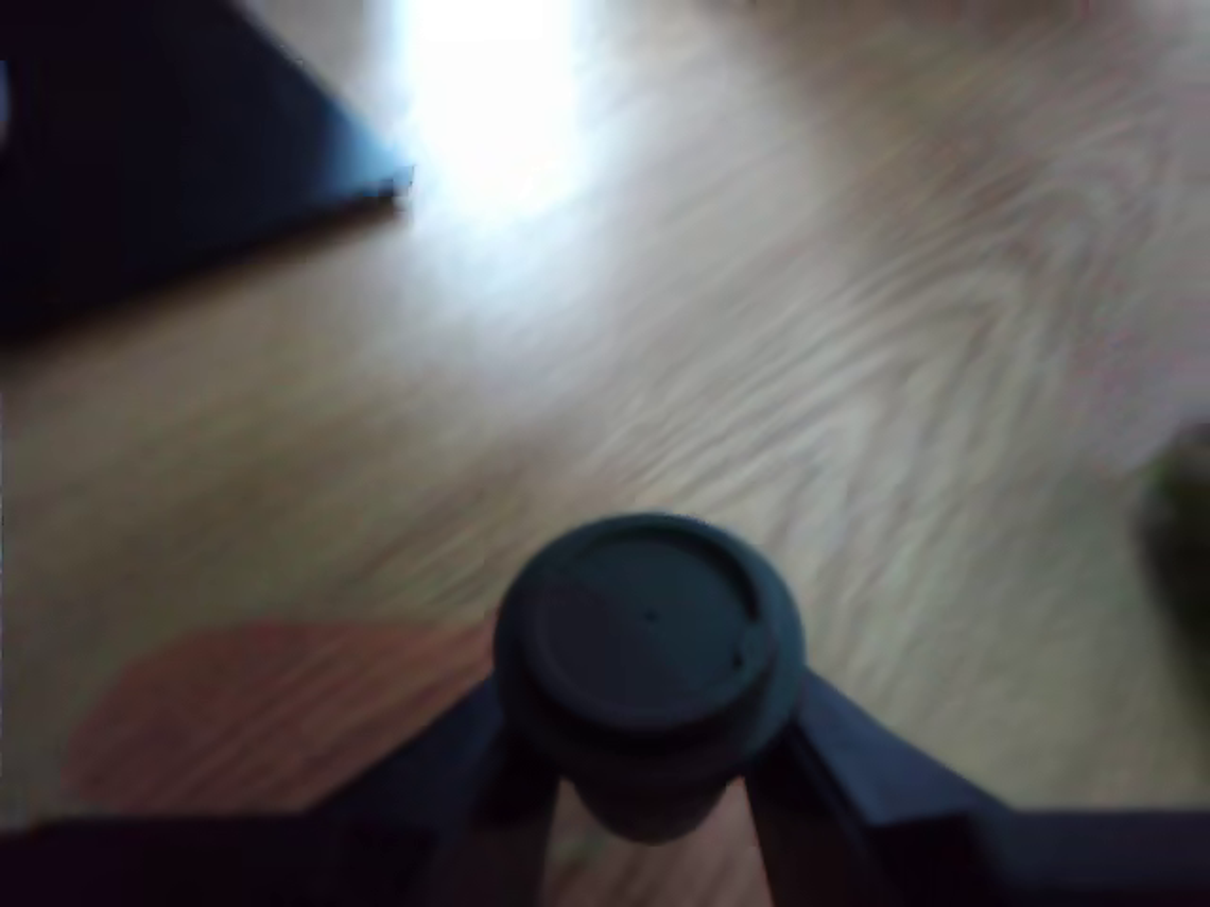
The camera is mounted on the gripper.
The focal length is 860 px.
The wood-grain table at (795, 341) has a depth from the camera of 22.0 cm.
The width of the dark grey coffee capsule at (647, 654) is 3.0 cm.
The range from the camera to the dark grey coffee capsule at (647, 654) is 8.7 cm.
